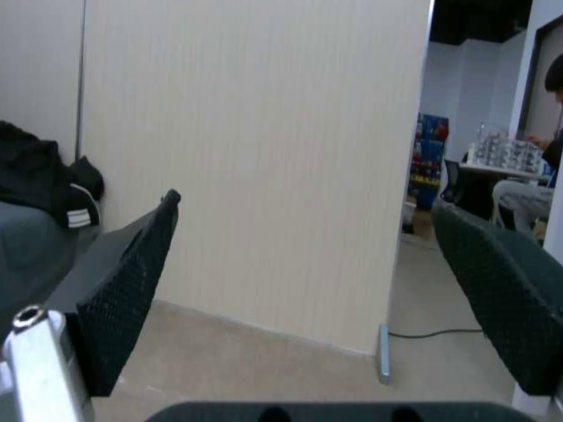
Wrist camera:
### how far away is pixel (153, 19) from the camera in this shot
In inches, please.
Around 45.0 in.

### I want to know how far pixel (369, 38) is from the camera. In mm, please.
Around 1065 mm.

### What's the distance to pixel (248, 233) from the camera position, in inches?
Around 46.3 in.

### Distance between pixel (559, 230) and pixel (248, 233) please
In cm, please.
Around 105.7 cm.

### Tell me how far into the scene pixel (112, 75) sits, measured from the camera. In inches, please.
Around 46.4 in.

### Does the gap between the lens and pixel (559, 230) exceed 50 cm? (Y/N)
Y.

